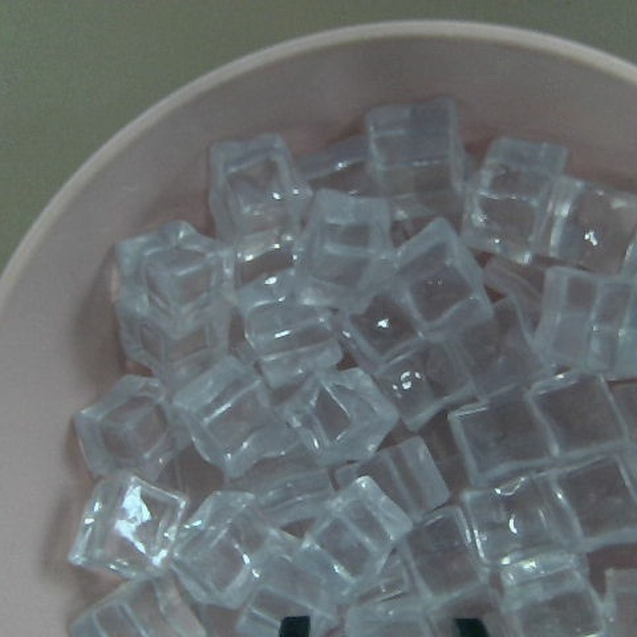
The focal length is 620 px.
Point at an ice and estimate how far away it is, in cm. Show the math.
Location: (130, 518)
Edge pixels: (83, 512), (172, 543)
Size in pixels = √((172 − 83)² + (543 − 512)²) = 94 px
Actual size ≈ 2.4 cm
Distance = focal length × actual size / size in pixels = 620 × 2.4 / 94 = 15.8 cm
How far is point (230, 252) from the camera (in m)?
0.160
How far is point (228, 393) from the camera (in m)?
0.165
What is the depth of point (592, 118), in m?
0.137
